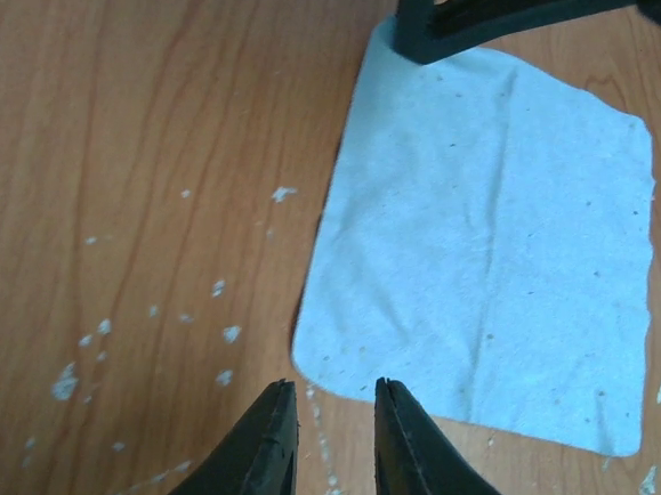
Depth comparison between the spot at (x=417, y=234) and the spot at (x=176, y=453): which is farther? Tell me briefly.

Looks like the spot at (x=417, y=234).

Under 300 mm from the camera, the spot at (x=81, y=301)?

Yes

Which one is farther, camera-wise: the spot at (x=475, y=436) or the spot at (x=143, y=402)? Answer in a sentence.

The spot at (x=475, y=436) is the more distant one.

How far is the spot at (x=54, y=62) from me, looking through this camera? Answer in a sentence.

The depth is 129 mm.

If I'm looking through this camera, how far away is the spot at (x=341, y=473)? Tell me briefly.

129 mm or so.

